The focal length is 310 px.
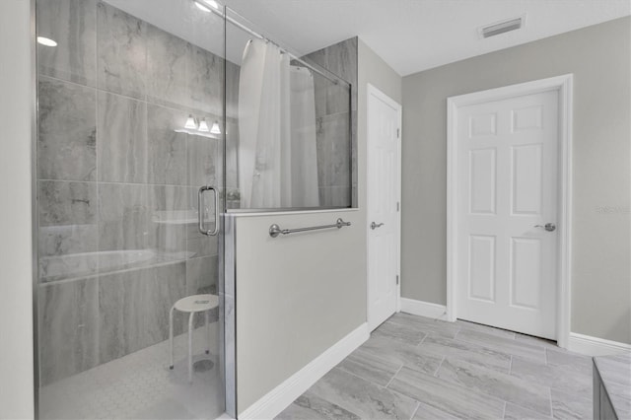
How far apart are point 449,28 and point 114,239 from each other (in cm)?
252

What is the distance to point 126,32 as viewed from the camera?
3.69ft

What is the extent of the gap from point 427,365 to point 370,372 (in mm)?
416

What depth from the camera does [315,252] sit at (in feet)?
6.59

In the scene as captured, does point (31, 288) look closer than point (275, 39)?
Yes

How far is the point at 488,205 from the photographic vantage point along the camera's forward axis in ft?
9.12

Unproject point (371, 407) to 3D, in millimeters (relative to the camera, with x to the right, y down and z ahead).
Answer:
(306, 1086, 1722)

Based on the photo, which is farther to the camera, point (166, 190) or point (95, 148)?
point (166, 190)

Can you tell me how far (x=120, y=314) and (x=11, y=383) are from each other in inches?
12.3

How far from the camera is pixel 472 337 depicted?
2.59 meters

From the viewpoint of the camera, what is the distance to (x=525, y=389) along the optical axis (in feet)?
6.15

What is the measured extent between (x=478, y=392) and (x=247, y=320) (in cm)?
144

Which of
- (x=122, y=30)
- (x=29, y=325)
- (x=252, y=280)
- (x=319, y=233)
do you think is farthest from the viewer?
(x=319, y=233)

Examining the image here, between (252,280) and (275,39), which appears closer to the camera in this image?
(252,280)

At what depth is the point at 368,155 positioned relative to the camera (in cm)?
257

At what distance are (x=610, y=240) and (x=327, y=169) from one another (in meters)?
2.08

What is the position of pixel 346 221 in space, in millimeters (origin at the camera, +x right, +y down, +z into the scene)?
(230, 84, 2318)

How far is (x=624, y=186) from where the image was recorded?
218cm

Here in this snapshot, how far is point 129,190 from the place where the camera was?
114 cm

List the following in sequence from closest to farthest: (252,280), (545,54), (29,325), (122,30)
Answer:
(29,325), (122,30), (252,280), (545,54)

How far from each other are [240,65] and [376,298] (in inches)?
84.0

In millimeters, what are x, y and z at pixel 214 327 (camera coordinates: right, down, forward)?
(-471, 549, 1460)

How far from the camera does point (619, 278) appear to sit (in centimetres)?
221
